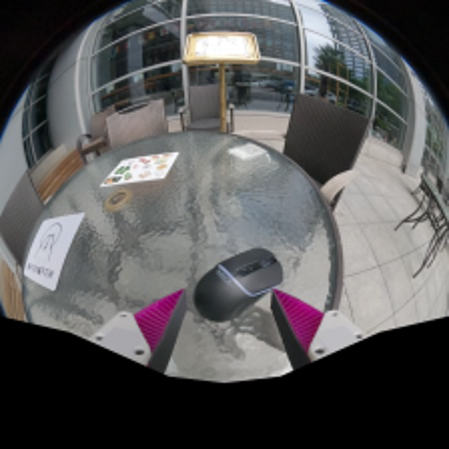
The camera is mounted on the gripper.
**Question:** Calculate the distance from the small white card at pixel (151, 167) to the dark mouse at pixel (237, 283).
**Answer:** 40.4 cm

**Question:** How wide is the dark mouse, so I know how far to open the claw?
**Answer:** 5.9 cm

